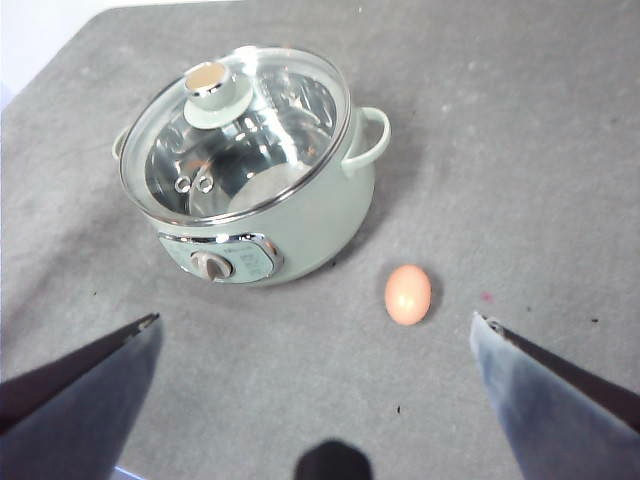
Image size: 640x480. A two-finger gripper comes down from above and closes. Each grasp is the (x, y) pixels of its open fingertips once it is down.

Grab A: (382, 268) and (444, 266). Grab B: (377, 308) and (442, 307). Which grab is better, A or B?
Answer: B

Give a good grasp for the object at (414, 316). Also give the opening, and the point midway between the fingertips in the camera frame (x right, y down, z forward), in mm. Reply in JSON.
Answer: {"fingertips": [[378, 298], [442, 302]], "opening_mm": 61, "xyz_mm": [79, 59, 434]}

